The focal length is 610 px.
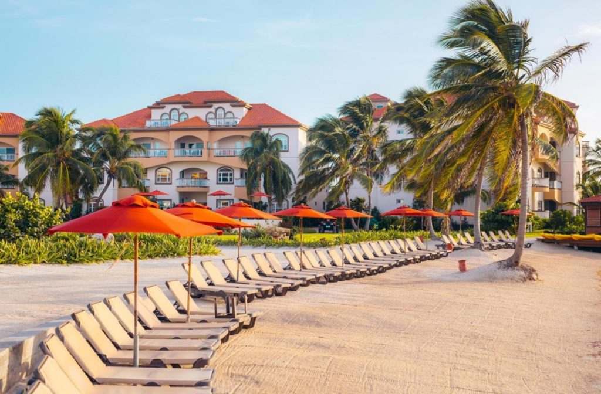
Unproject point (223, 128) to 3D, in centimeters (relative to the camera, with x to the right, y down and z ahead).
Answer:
(-648, -579, 5150)

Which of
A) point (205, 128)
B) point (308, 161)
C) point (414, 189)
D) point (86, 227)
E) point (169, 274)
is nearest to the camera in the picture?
point (86, 227)

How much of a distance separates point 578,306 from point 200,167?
42.7 meters

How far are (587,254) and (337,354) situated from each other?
24121 mm

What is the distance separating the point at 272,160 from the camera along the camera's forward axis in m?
43.2

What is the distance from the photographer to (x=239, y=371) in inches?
276

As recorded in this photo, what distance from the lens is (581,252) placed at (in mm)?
29047

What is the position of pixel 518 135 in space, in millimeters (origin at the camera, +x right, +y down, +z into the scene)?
(6460, -1835, 18172)

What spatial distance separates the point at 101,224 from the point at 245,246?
64.4 feet

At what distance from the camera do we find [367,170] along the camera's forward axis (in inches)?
1554

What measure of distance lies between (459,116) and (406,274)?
15.6ft

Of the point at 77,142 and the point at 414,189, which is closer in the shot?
the point at 414,189

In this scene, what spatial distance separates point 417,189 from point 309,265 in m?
13.1

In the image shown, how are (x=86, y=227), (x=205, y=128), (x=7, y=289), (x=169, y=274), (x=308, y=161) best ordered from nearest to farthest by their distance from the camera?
1. (x=86, y=227)
2. (x=7, y=289)
3. (x=169, y=274)
4. (x=308, y=161)
5. (x=205, y=128)

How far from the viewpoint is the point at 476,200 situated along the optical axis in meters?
25.5

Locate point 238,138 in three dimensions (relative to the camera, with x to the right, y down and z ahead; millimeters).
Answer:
(-5278, -4978, 52281)

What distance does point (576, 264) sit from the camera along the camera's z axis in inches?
920

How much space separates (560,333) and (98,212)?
289 inches

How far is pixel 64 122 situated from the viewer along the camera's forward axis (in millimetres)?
38125

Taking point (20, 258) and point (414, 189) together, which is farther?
point (414, 189)

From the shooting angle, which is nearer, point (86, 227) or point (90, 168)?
point (86, 227)

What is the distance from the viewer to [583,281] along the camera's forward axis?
17.5 metres

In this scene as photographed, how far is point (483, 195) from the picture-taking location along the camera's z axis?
135ft
